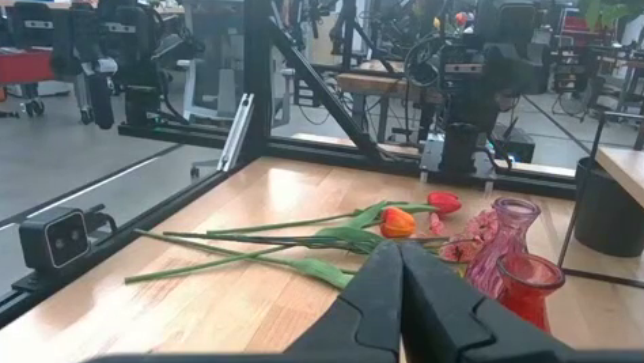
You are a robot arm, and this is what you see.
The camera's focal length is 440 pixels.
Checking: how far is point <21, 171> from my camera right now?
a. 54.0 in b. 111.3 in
b
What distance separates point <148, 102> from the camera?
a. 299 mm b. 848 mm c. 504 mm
b
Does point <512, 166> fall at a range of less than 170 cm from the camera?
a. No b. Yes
b
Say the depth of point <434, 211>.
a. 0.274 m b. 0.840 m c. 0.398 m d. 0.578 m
d
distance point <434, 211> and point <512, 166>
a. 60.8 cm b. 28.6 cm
b
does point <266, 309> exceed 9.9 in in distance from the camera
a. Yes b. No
a
